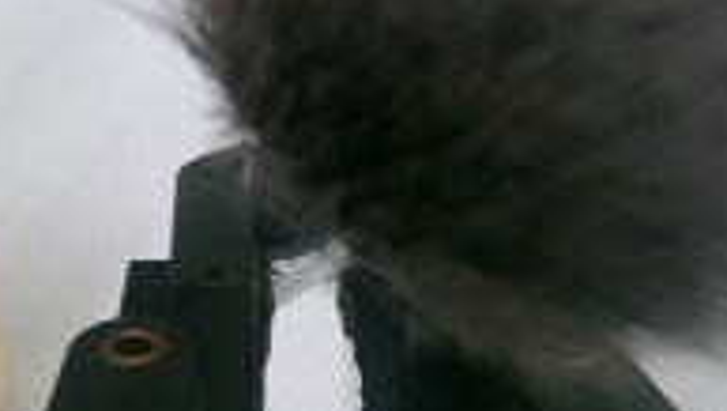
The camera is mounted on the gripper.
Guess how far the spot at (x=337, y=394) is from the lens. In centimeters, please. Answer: Close to 27.7 cm.
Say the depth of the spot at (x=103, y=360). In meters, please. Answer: The spot at (x=103, y=360) sits about 0.071 m away.
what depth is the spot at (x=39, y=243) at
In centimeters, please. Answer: 26.8 cm.
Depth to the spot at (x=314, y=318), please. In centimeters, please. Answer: Roughly 28.7 cm from the viewpoint.
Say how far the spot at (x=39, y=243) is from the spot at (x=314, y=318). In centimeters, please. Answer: Just about 9.9 cm.
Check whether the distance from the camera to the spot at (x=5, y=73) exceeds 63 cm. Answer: no
